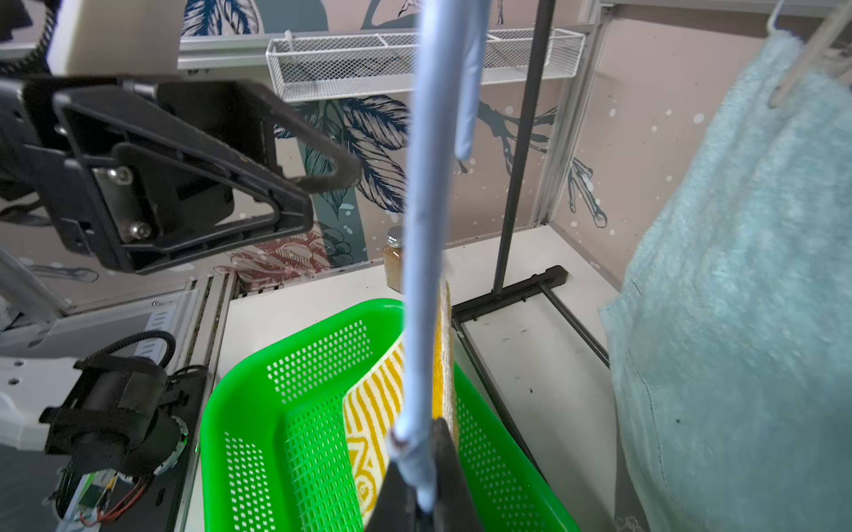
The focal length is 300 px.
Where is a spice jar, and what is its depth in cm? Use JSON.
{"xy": [392, 252], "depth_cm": 52.0}
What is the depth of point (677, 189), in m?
0.30
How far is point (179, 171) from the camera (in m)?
0.13
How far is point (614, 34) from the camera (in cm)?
51.9
